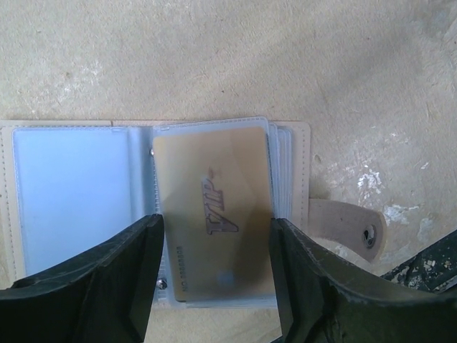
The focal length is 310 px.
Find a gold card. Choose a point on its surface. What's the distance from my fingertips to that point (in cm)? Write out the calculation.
Where the fingertips would meet: at (216, 223), depth: about 14.8 cm
Gold card: at (211, 163), depth: about 14.8 cm
Ahead = object depth - fingertip depth = 14.8 - 14.8 = 0.0 cm
Right of the fingertips: about -0.2 cm
Down from the fingertips: about -2.8 cm
Distance = sqrt(ahead^2 + right^2 + down^2) = sqrt(0.0^2 + (-0.2)^2 + (-2.8)^2) = 2.8 cm
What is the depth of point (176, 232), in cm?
15.3
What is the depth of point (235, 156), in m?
0.15
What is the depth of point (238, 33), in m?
0.15
